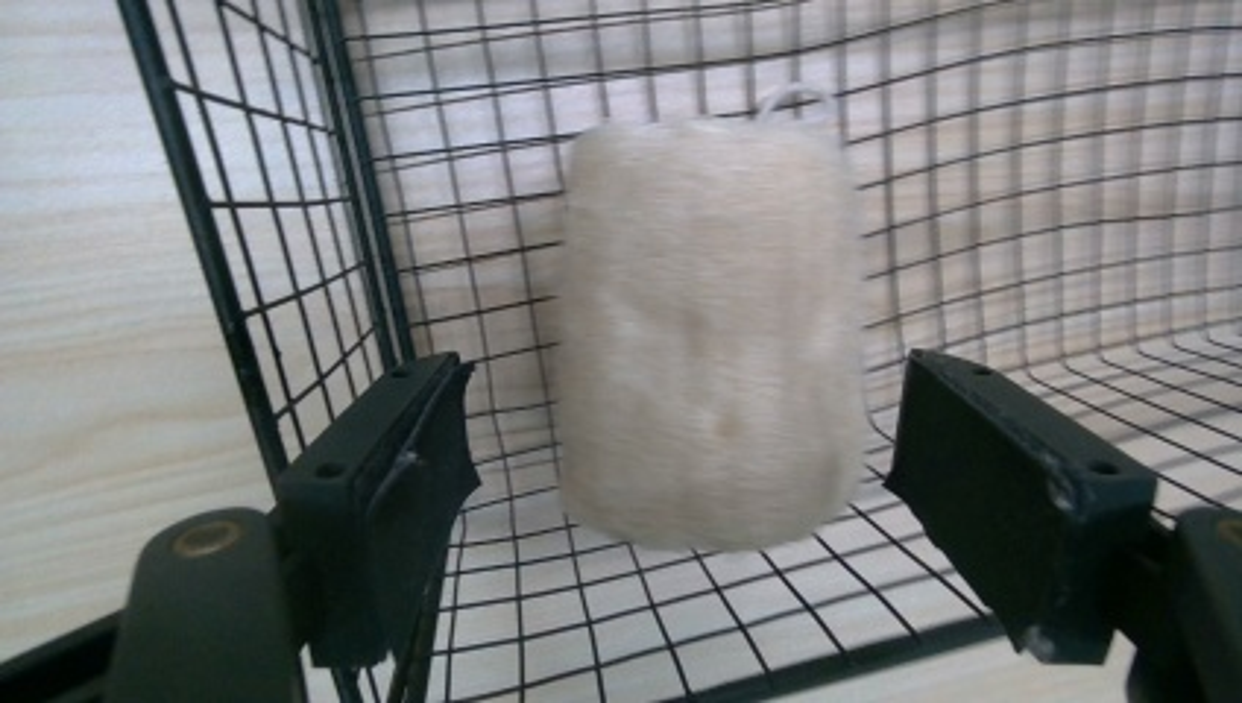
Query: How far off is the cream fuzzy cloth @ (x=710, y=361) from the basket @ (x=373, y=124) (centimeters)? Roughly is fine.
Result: 10 cm
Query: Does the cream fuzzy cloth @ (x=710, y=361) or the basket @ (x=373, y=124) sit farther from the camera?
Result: The basket
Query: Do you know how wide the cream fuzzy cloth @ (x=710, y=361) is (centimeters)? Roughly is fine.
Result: 5 cm
